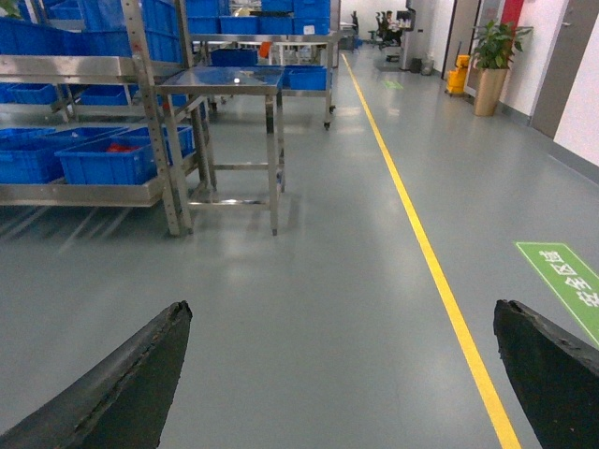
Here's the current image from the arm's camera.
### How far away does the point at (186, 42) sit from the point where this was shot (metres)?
2.1

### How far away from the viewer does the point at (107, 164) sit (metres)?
1.7

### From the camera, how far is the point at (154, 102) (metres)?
1.7

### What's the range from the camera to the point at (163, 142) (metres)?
1.8

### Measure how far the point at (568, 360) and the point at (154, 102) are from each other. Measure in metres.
1.8

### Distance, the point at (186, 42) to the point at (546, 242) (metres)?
2.3

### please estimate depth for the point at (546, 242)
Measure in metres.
2.0

